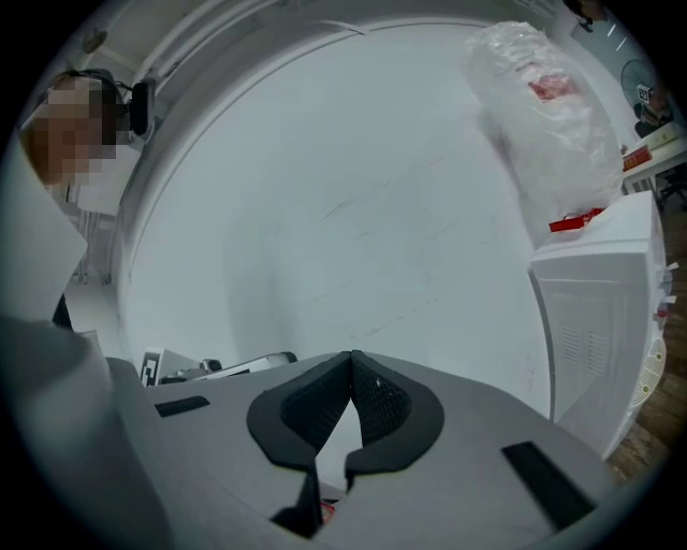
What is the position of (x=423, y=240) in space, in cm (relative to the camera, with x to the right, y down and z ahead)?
(16.2, -7.5, 32.6)

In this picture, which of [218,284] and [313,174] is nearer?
[313,174]

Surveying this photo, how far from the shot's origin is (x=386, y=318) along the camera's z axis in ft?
1.137

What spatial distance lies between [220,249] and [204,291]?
0.175 meters

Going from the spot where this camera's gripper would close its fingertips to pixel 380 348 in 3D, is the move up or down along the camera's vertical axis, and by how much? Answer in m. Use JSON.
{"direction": "down", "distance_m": 0.116}

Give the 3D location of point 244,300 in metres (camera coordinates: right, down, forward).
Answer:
(-0.303, 0.073, 0.425)

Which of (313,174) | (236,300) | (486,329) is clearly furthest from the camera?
(236,300)

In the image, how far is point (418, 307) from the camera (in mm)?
332

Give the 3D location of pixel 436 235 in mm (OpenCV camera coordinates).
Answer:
(190, -85, 319)

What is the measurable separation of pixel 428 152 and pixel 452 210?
157 millimetres

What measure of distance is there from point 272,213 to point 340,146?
0.825ft

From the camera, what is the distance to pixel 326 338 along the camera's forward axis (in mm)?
376

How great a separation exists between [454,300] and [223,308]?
0.650 m

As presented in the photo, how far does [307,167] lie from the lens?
0.374 meters

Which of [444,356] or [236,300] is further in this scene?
[236,300]

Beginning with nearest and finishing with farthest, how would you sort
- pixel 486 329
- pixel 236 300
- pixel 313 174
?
pixel 486 329
pixel 313 174
pixel 236 300

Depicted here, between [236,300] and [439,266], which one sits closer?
[439,266]

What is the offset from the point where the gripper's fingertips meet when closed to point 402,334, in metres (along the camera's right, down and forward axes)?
(0.128, 0.079, 0.234)

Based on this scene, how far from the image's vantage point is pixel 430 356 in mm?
327

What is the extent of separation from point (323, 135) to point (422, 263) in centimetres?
42.4

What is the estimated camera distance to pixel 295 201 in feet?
1.254

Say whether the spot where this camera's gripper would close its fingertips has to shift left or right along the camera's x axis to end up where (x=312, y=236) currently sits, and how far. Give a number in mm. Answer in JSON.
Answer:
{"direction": "left", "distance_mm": 76}

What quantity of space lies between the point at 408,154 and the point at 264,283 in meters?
0.489

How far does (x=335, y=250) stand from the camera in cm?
36.5

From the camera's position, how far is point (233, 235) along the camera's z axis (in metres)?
0.428

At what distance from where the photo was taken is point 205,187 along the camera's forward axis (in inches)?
18.16

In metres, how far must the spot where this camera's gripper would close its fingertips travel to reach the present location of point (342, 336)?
0.277
